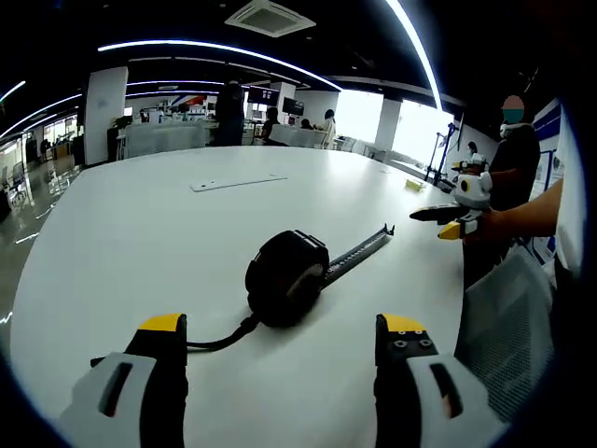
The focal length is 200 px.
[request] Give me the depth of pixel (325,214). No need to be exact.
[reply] 43 centimeters
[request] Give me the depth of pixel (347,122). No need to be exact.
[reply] 562 centimeters
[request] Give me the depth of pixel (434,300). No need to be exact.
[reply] 24 centimeters
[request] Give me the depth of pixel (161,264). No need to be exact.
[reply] 22 centimeters
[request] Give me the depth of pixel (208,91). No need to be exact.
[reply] 499 centimeters
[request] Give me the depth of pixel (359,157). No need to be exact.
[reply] 166 centimeters
